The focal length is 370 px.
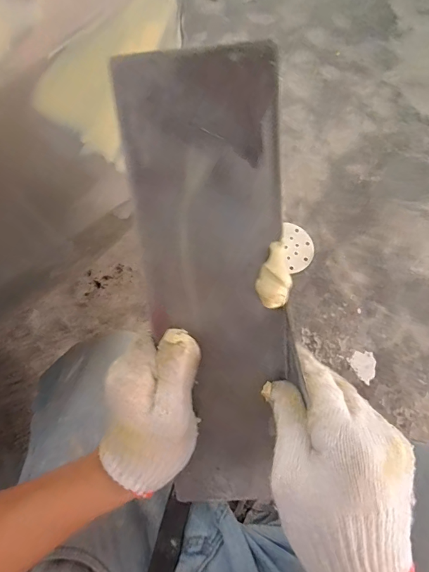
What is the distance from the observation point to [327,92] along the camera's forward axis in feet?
3.578

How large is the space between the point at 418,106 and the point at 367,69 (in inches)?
7.72

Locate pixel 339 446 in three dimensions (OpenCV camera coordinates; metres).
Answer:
(0.072, 0.092, 0.214)

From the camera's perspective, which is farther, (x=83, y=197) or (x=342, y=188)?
(x=342, y=188)

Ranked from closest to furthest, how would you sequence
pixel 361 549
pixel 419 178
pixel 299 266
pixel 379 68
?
pixel 361 549 → pixel 299 266 → pixel 419 178 → pixel 379 68

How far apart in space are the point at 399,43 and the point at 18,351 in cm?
143.8

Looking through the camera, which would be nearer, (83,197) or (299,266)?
(83,197)

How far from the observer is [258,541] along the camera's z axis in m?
0.409

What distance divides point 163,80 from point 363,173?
92.5cm

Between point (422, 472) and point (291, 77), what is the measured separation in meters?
1.081

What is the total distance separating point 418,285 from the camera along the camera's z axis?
0.922 metres

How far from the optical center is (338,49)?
1.166m

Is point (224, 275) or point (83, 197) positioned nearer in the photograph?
point (224, 275)

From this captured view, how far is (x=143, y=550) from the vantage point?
0.438m

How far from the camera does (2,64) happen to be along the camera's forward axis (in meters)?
0.229

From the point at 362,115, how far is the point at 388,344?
66.9 centimetres

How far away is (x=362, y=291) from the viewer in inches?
35.88

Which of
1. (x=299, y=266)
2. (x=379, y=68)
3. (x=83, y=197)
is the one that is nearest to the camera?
(x=83, y=197)

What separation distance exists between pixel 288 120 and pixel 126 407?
97.3cm

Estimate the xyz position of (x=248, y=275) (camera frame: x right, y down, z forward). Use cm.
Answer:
(2.3, -0.7, 25.4)

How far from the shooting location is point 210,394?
29.5 centimetres

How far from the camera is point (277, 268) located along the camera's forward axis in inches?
9.50

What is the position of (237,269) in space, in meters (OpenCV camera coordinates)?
(0.016, -0.011, 0.254)
